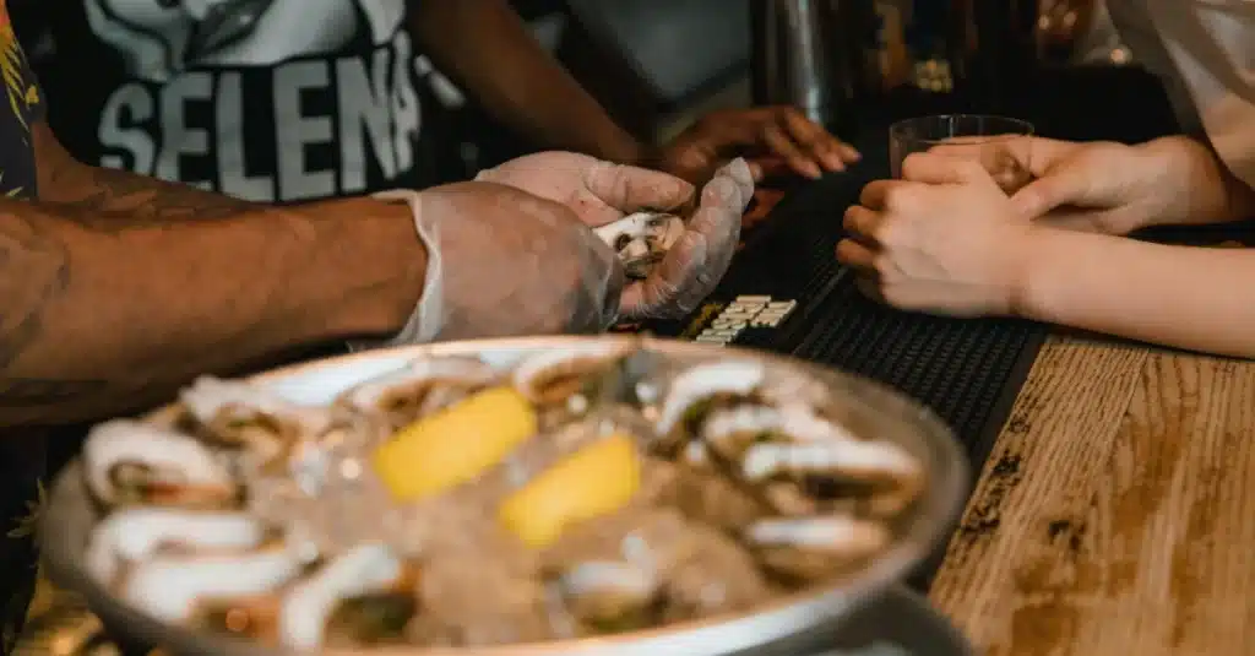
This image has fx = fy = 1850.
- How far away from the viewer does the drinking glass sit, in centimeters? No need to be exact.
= 116
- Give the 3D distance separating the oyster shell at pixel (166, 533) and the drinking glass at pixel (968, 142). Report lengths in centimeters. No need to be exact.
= 65
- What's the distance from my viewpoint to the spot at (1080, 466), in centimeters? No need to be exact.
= 87
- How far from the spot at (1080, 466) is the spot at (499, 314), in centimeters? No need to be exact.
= 29
